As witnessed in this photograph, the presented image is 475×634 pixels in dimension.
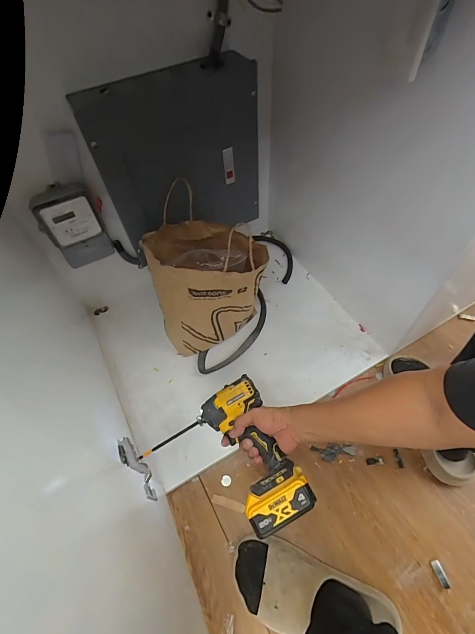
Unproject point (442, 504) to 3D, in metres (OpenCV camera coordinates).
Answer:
(0.423, 0.387, 0.652)

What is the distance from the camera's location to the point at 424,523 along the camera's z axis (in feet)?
2.080

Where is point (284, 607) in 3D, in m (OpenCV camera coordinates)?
(0.077, 0.477, 0.520)

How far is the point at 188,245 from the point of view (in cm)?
78.4

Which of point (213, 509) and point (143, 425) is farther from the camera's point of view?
point (143, 425)

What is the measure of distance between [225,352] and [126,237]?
1.294ft

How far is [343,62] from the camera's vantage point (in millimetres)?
646

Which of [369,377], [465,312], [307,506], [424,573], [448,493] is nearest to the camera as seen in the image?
[307,506]

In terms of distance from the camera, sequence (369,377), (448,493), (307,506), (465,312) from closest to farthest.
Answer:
(307,506)
(448,493)
(369,377)
(465,312)

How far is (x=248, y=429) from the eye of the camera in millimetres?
571

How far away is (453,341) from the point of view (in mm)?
866

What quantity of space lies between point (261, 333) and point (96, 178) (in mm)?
533

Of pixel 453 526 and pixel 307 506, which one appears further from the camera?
pixel 453 526

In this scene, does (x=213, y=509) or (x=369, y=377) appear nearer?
(x=213, y=509)

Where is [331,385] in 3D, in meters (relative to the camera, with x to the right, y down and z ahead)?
(0.232, 0.169, 0.784)

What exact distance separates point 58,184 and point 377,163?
0.645 metres

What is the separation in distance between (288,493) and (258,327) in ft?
1.466

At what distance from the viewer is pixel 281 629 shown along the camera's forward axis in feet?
1.745

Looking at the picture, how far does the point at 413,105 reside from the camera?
1.469ft

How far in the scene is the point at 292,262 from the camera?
1035 mm

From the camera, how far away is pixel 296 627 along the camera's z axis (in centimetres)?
51.4

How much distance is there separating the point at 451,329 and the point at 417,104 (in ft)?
2.204

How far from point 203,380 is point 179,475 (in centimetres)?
22.1
